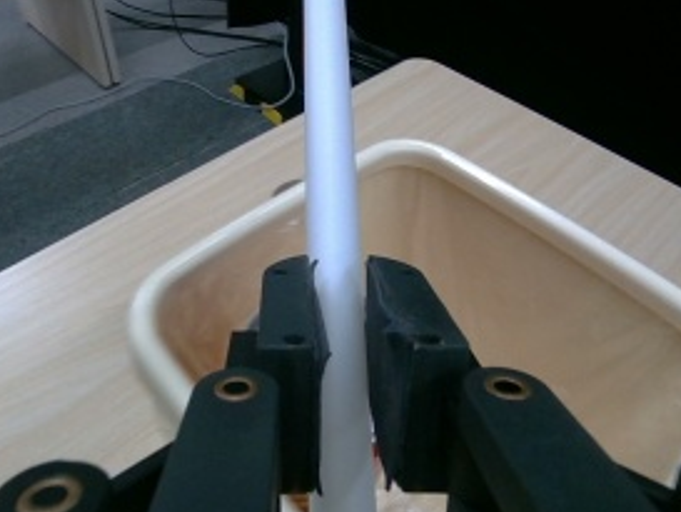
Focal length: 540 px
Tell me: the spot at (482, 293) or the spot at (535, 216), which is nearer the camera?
The spot at (535, 216).
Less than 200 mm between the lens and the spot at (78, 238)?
No.
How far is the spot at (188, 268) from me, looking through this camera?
Roughly 178 mm.
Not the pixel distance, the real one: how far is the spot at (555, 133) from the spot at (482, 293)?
Roughly 302 mm.
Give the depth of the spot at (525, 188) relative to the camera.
Roughly 453 mm.
